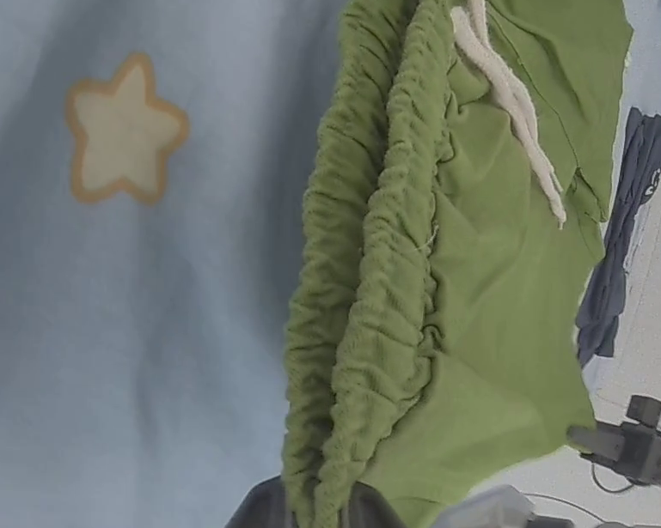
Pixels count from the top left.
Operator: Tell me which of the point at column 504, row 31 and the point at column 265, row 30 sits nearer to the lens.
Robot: point at column 265, row 30
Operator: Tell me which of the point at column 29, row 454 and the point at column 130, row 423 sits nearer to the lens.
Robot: point at column 29, row 454
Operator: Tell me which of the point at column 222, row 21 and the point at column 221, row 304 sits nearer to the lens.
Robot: point at column 222, row 21
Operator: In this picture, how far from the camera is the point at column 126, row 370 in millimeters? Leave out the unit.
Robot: 118
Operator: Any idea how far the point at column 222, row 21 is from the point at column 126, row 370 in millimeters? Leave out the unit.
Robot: 102
